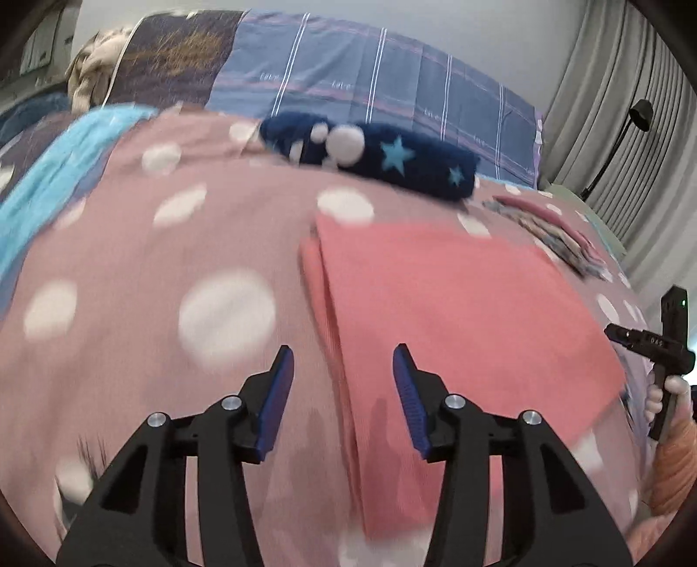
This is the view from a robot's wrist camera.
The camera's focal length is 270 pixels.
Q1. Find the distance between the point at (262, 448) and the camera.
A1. Around 6.4 centimetres.

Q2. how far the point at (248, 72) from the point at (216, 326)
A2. Around 92.6 centimetres.

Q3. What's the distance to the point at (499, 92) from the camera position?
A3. Around 86.5 centimetres.

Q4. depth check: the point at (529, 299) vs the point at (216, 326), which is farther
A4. The point at (529, 299).

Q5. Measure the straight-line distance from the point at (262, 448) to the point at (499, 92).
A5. Around 144.8 centimetres.

